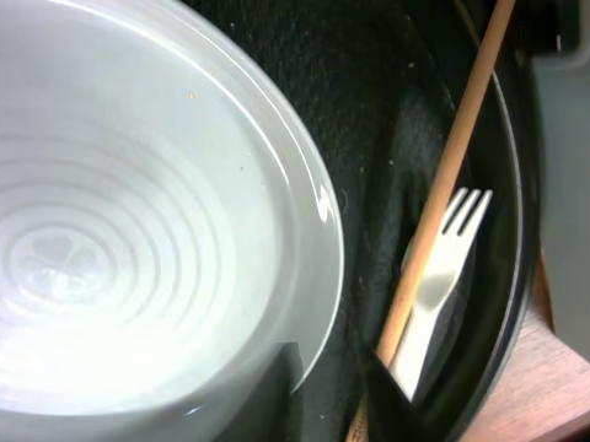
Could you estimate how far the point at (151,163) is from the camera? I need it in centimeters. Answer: 13.5 cm
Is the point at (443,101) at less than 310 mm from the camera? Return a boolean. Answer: True
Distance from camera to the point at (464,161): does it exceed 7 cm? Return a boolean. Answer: True
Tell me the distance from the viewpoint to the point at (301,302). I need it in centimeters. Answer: 16.4 cm
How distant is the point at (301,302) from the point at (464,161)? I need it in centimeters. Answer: 8.6 cm
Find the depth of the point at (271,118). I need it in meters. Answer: 0.134 m
